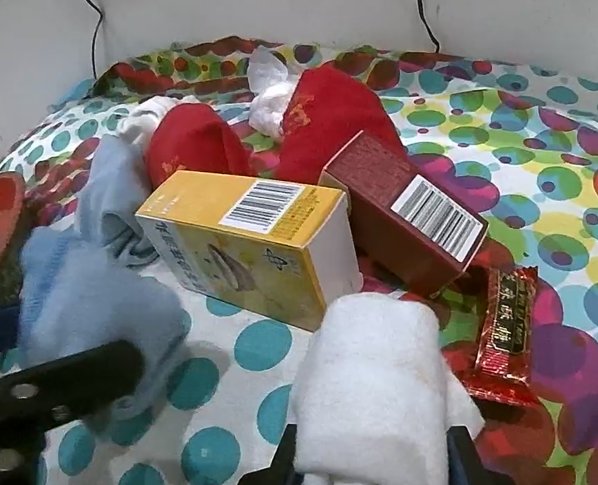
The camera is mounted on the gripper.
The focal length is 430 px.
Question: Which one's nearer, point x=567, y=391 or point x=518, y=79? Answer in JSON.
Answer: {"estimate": "point x=567, y=391"}

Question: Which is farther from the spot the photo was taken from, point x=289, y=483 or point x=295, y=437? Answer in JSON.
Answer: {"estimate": "point x=295, y=437"}

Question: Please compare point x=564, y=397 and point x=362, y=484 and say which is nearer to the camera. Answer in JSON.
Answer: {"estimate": "point x=362, y=484"}

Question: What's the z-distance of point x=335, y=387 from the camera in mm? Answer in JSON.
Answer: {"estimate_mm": 97}

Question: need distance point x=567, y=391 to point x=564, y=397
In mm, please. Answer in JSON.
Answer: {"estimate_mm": 3}

